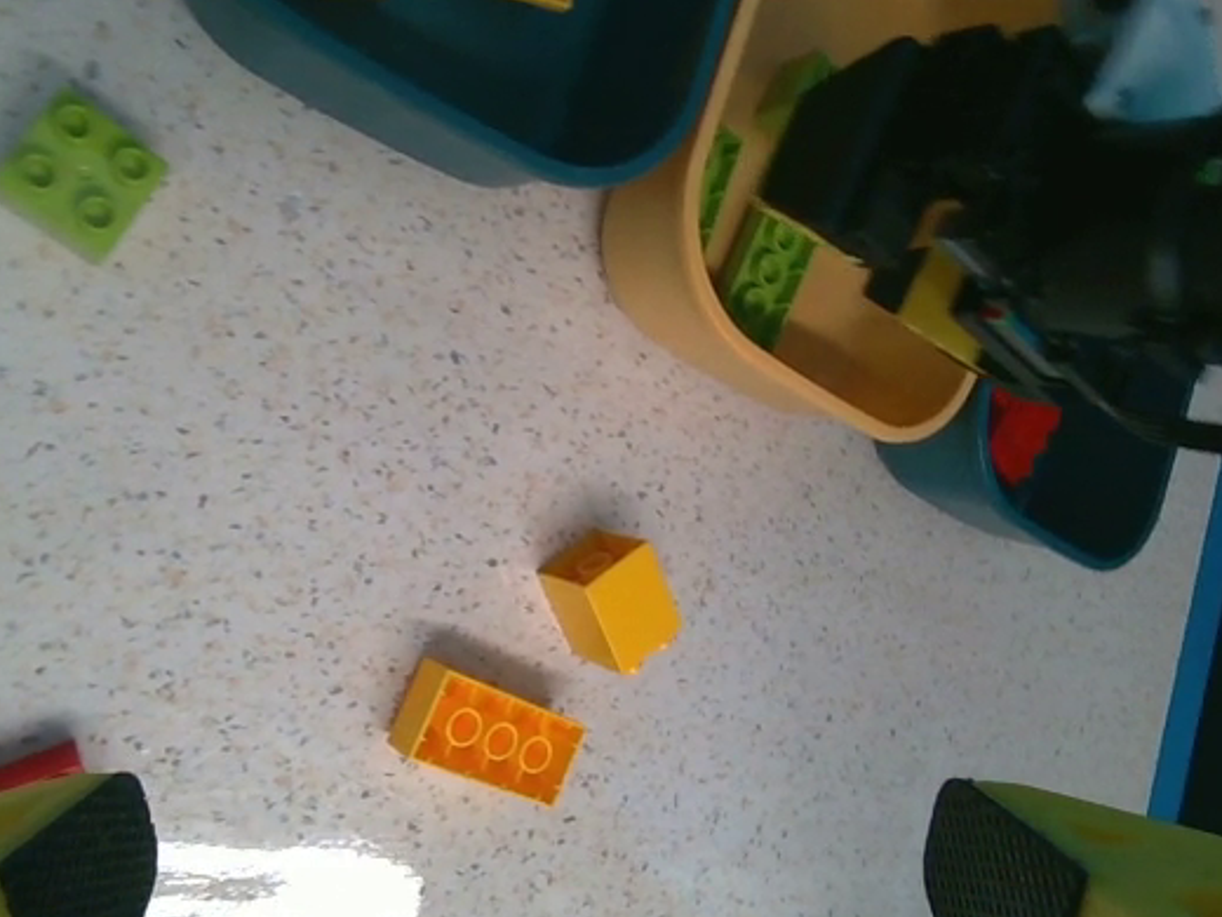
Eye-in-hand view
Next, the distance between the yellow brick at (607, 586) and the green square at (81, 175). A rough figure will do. 203 millimetres
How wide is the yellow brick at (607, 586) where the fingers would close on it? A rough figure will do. Around 41 millimetres across.
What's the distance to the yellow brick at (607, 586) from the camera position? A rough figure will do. Estimated at 320 millimetres.
